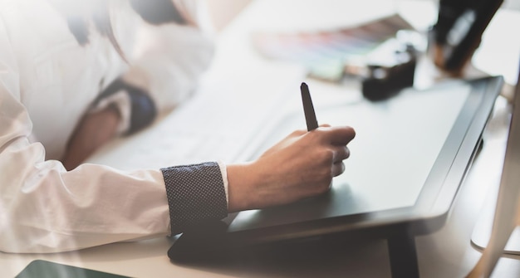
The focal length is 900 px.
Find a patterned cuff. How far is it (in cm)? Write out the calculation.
Location: (194, 194)
Edge pixels: (182, 231), (203, 163)
Span in pixels = √((203 - 182)² + (231 - 163)²) = 71 px
Physical span ≈ 8.8 cm
Distance = focal length × physical span / span in pixels = 900 × 8.8 / 71 = 111.5 cm
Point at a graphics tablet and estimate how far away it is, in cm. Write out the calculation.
Location: (385, 166)
Edge pixels: (231, 243), (502, 81)
Span in pixels = √((502 - 231)² + (243 - 81)²) = 316 px
Physical span ≈ 39.3 cm
Distance = focal length × physical span / span in pixels = 900 × 39.3 / 316 = 111.9 cm
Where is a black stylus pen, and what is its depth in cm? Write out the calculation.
Location: (308, 108)
Edge pixels: (302, 82), (312, 129)
Span in pixels = √((312 - 302)² + (129 - 82)²) = 48 px
Physical span ≈ 6.0 cm
Distance = focal length × physical span / span in pixels = 900 × 6.0 / 48 = 112.5 cm
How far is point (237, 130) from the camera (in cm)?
141.3
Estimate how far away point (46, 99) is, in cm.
120.0
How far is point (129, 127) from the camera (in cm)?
143.0
